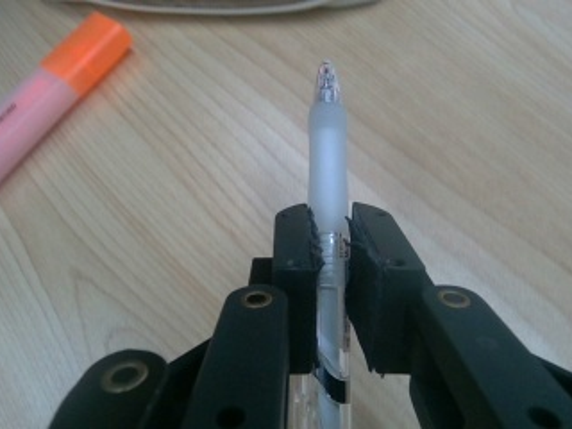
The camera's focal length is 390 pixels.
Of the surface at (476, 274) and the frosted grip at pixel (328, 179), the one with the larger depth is the surface at (476, 274).
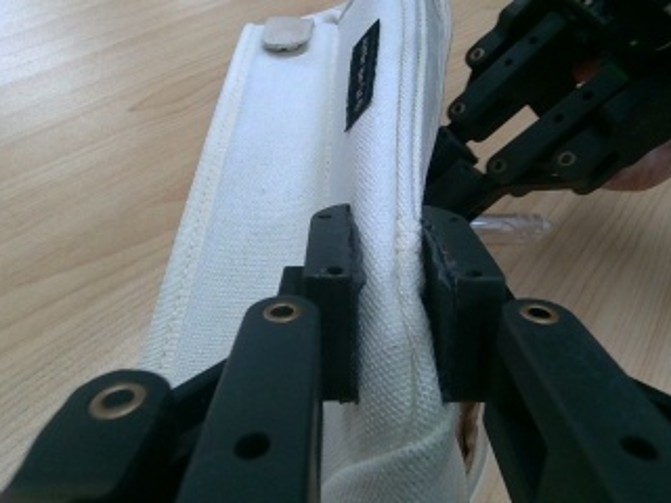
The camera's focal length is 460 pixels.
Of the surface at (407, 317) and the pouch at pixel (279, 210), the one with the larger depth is the pouch at pixel (279, 210).
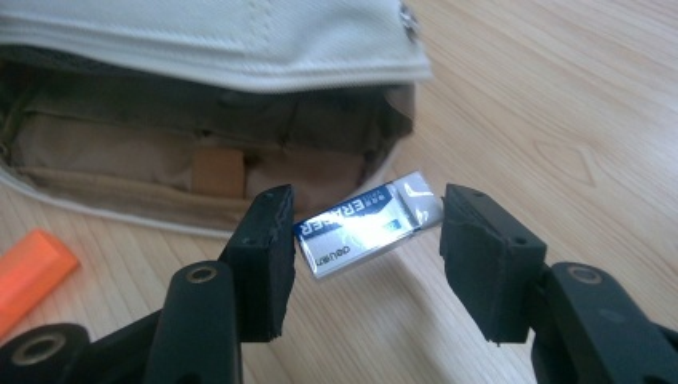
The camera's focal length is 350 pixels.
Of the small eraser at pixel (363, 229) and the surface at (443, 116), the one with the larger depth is the surface at (443, 116).
